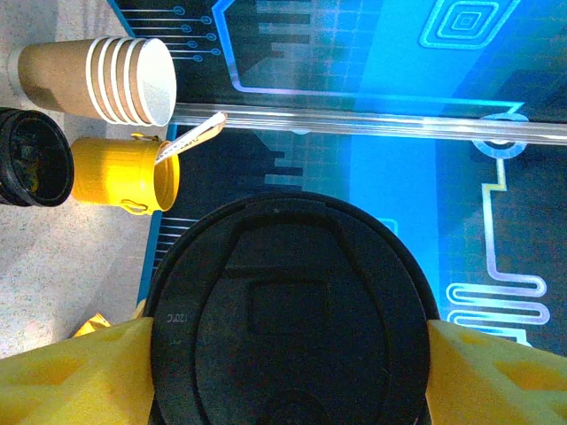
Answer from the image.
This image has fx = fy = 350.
does point 314,139 sit further than 40 cm away from the lens

Yes.

does point 387,114 sit further than 40 cm away from the lens

Yes.

does point 268,231 sit further than 4 cm away from the lens

Yes.

does point 342,188 sit further than 100 cm away from the lens

No.

does point 311,268 sit further than 4 cm away from the lens

Yes.

does point 249,161 sit further than 40 cm away from the lens

Yes.

Checking: how far is point 283,98 from my camera right now? Round it. Use a full sentence.

Point 283,98 lies at roughly 76 cm from the camera.

